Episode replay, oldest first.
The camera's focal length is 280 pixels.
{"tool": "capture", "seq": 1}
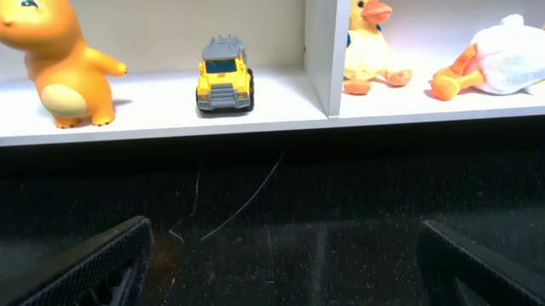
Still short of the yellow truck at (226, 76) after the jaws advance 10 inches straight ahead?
No
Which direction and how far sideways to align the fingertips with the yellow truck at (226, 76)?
Left 2.2 inches
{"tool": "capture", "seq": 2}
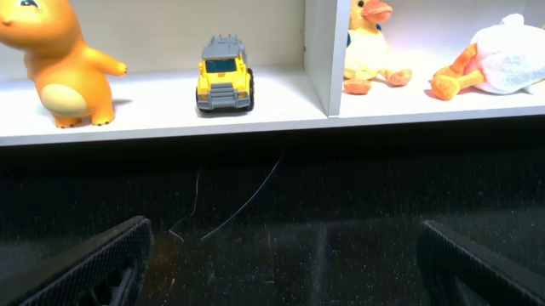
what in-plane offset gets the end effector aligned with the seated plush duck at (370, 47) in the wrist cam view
Right 4.4 inches / up 1.5 inches
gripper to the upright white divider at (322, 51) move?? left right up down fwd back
Right 1.8 inches / up 1.5 inches / forward 10.3 inches
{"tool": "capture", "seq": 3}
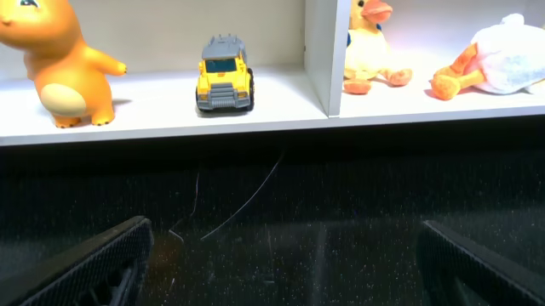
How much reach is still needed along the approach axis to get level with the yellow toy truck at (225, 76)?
8.6 inches
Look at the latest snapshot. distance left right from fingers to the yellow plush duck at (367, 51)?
Right 4.3 inches
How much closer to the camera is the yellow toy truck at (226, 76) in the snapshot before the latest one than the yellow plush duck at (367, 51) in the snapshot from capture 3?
2.6 inches
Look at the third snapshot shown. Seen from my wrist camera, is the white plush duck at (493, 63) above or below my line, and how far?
Up 1.1 inches
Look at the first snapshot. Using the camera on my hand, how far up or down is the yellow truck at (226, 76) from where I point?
Up 0.7 inches
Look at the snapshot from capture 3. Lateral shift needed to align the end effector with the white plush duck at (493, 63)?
Right 9.2 inches
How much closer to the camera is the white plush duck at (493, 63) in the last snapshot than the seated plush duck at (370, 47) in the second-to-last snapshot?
2.1 inches
